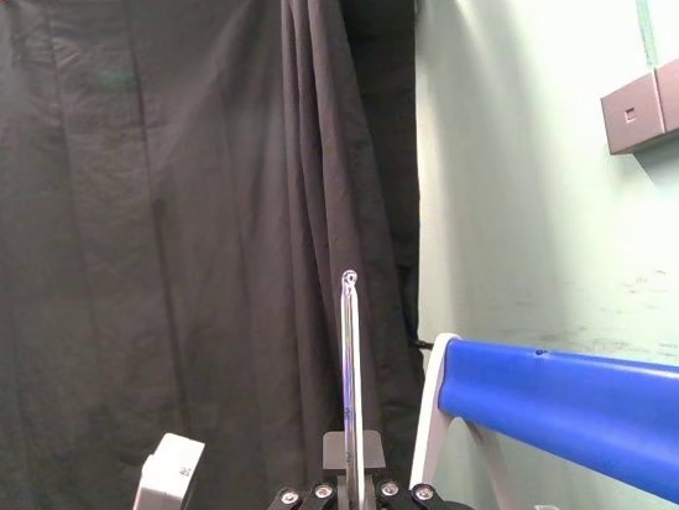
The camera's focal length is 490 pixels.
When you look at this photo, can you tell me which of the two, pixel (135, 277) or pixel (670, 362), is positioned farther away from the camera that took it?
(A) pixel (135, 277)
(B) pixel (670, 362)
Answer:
A
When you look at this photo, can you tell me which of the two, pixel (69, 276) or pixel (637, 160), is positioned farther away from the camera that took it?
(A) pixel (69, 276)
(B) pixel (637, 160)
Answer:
A
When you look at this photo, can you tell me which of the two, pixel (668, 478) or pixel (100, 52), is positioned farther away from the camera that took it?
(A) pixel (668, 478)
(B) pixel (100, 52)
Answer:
B
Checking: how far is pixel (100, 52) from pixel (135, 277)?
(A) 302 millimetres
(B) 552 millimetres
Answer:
B
